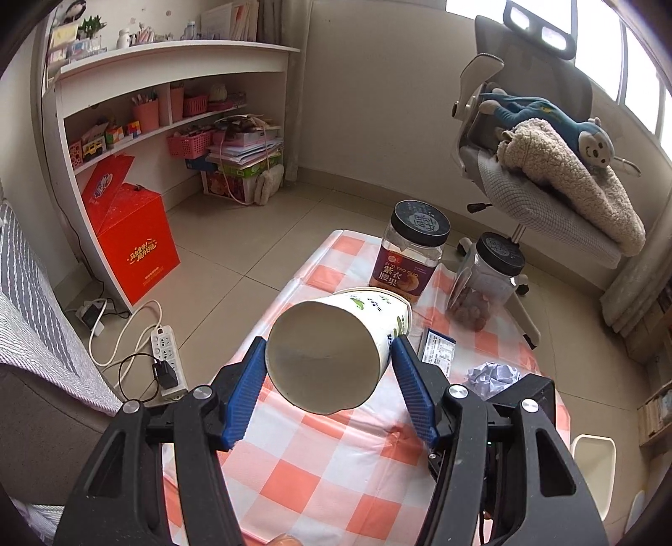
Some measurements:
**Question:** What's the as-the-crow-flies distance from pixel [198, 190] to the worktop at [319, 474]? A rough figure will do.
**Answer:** 1419mm.

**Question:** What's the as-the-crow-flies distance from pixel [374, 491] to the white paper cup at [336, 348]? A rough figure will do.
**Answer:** 266mm.

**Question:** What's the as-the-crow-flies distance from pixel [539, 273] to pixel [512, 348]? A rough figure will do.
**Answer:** 1025mm.

